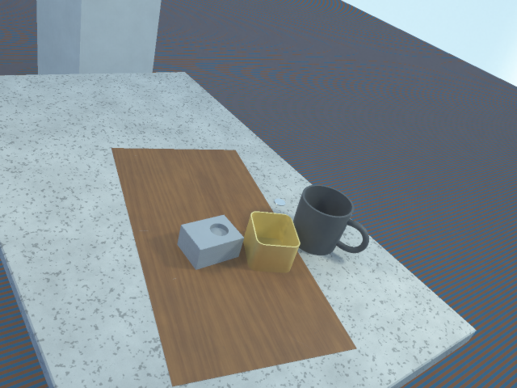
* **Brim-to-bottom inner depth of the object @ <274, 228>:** 48mm
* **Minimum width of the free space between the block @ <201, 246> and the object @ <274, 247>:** 12mm
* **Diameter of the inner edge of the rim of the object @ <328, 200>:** 76mm
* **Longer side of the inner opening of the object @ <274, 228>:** 72mm
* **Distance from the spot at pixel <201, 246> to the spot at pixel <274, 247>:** 100mm
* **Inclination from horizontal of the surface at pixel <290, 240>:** 90 deg
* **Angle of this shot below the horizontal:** 33 deg
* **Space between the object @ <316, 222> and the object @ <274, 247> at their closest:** 16mm
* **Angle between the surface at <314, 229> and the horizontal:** 88 deg
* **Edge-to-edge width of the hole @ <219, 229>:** 27mm
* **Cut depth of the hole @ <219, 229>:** 8mm
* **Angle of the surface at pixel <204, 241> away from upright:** 90 deg
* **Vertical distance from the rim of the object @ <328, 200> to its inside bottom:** 71mm
